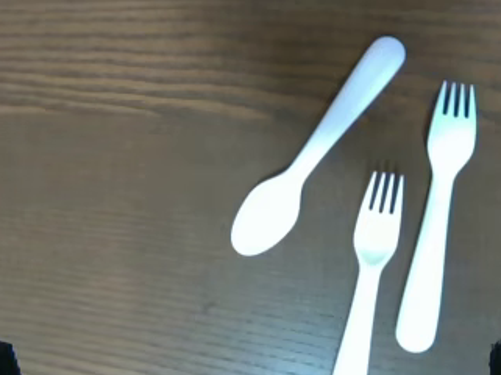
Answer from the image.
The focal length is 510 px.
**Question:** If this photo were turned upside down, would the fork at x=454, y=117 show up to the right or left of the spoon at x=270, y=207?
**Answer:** Left

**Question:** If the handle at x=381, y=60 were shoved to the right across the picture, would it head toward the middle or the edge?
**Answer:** The edge

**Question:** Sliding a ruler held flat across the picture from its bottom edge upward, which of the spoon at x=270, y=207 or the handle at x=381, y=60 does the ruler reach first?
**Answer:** The spoon

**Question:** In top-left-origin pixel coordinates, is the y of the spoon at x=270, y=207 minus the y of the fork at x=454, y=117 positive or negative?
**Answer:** Positive

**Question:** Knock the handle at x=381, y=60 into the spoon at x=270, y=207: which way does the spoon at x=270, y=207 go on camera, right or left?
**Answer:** Left

